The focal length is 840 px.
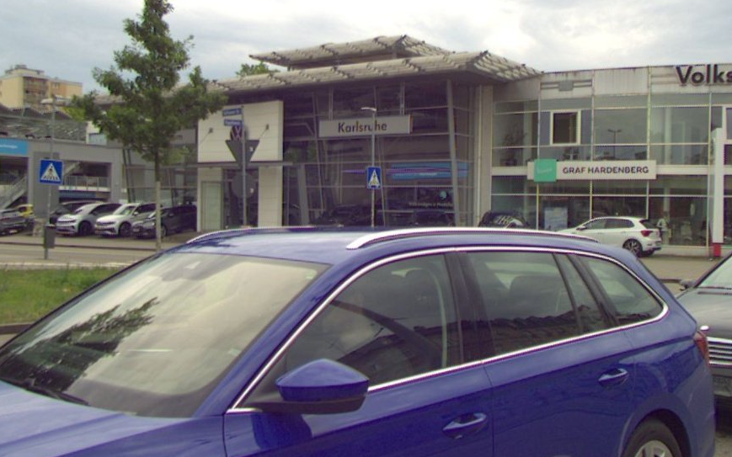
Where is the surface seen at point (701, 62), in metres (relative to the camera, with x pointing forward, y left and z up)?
(33.66, -13.01, 6.23)

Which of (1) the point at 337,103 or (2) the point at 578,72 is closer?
(2) the point at 578,72

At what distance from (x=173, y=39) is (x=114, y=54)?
4.01ft

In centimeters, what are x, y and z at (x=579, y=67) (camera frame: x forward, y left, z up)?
(3523, -873, 641)

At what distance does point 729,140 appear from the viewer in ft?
103

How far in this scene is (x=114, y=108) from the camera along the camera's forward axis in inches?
666

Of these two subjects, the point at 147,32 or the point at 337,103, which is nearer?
the point at 147,32

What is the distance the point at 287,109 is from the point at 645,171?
56.6 feet

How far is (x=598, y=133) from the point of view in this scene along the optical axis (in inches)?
1548

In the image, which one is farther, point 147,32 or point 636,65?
point 636,65

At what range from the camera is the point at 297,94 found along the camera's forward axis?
4400 cm

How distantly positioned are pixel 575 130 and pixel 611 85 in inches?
197

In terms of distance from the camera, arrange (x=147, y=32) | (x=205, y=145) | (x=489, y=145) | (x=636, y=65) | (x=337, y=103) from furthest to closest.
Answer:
(x=337, y=103) → (x=205, y=145) → (x=489, y=145) → (x=636, y=65) → (x=147, y=32)

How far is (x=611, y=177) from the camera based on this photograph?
118 ft

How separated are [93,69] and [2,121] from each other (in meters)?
65.0

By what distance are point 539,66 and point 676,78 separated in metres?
5.27

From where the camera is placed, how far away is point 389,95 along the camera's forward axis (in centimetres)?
4422

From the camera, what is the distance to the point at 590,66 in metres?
35.0

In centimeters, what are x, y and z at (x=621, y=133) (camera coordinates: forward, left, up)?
(4020, -1190, 430)

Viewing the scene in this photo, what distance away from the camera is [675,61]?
111 ft

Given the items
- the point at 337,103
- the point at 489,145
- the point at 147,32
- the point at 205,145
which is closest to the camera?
the point at 147,32

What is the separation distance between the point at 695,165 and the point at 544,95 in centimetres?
646

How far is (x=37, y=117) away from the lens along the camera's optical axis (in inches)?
2855
